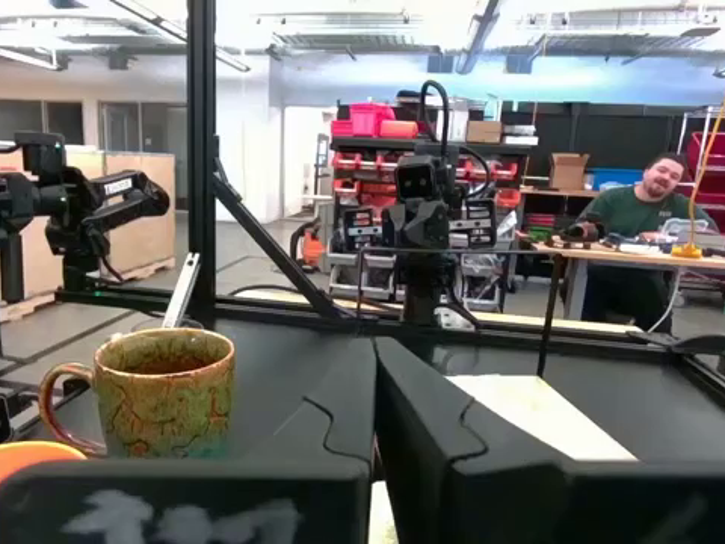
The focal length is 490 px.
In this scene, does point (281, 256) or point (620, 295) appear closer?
point (281, 256)

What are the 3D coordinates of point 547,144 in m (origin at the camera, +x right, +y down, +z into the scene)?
(1.813, -1.260, 4.987)

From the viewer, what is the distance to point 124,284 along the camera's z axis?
2.920ft

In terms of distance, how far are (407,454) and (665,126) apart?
5703mm

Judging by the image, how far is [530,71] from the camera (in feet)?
16.618

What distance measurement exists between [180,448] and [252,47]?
5.264 meters

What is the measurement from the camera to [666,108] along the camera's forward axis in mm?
4801

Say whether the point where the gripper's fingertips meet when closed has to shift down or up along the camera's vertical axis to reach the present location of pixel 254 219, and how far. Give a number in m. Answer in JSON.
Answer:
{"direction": "up", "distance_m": 0.106}

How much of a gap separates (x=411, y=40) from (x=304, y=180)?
5.799 ft

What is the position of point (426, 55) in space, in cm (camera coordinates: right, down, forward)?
(64.8, -223.4, 511.6)

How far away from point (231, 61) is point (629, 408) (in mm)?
5106

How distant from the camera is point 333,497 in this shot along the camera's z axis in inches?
1.38

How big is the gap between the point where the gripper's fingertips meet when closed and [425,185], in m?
0.522

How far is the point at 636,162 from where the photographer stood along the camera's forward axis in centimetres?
487.8

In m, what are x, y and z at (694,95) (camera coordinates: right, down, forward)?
(3.172, -1.693, 4.947)

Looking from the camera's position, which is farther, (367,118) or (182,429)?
(367,118)

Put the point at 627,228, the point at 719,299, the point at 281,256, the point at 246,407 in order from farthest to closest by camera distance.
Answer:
the point at 719,299, the point at 627,228, the point at 281,256, the point at 246,407

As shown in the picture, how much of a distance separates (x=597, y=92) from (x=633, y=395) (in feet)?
17.096

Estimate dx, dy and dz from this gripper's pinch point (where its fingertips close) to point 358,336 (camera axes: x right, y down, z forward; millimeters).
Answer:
(-10, 82, 664)

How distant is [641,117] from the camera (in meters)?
4.855

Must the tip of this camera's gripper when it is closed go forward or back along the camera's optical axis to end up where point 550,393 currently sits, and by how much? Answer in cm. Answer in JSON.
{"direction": "forward", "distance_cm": 39.5}

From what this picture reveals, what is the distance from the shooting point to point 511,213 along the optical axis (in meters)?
2.568

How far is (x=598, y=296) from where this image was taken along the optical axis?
294.9cm

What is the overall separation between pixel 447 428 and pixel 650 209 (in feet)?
9.883

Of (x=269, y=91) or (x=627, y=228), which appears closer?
(x=627, y=228)

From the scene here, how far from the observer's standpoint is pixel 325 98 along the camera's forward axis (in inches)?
202.21

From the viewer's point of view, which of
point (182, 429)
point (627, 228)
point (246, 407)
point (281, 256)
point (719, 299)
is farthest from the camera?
point (719, 299)
